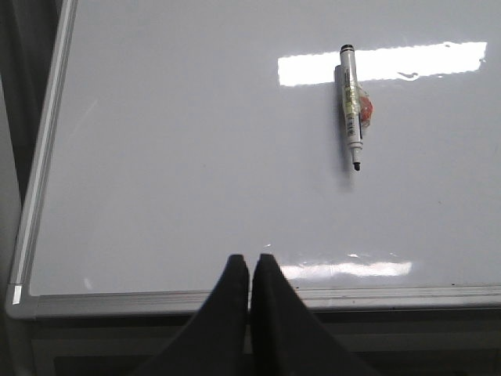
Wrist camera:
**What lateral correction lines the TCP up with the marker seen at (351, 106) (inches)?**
Right: 4.0 inches.

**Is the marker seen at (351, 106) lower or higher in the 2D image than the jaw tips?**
Higher.

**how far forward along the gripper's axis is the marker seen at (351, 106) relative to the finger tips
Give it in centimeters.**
27.4 centimeters.

